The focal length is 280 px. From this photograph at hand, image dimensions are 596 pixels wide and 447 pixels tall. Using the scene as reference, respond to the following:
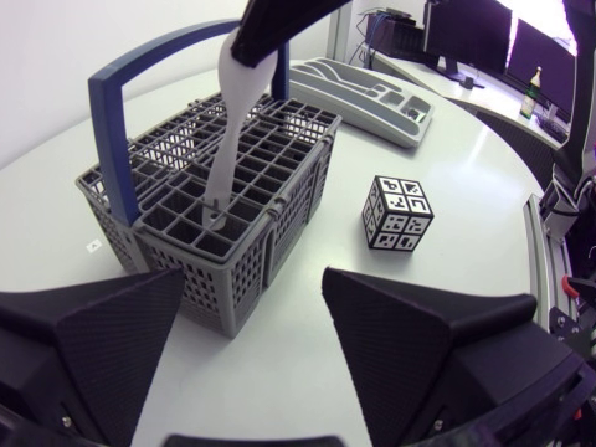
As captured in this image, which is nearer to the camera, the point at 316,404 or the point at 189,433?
the point at 189,433

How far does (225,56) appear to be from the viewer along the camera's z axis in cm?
10.3

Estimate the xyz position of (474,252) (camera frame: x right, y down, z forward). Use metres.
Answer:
(0.247, 0.044, 0.334)

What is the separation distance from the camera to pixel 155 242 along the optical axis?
0.479 ft

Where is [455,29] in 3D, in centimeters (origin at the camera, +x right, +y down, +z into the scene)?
(79.1, -86.9, 93.8)

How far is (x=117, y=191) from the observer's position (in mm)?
131

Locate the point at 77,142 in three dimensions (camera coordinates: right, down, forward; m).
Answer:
(-0.414, -0.151, 0.398)

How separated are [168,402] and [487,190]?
574 mm

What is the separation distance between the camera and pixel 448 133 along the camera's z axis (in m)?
0.597

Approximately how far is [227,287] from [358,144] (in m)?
0.399

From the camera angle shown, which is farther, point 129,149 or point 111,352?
point 129,149

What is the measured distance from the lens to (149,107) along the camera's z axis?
0.512 metres

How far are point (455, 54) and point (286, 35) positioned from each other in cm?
142.3

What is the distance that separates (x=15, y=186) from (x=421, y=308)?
1.838 ft

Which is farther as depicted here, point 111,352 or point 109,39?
point 109,39

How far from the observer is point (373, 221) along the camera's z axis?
12.28 inches

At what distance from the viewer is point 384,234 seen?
0.982ft

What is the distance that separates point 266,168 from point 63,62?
0.550m

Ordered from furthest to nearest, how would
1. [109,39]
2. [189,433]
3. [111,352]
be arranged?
[109,39] > [189,433] > [111,352]

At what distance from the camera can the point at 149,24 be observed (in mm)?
480

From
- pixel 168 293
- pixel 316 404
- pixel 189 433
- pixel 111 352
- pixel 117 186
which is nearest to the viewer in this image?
pixel 111 352

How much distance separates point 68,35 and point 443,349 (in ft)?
2.244

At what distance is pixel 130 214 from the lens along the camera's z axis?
0.471ft
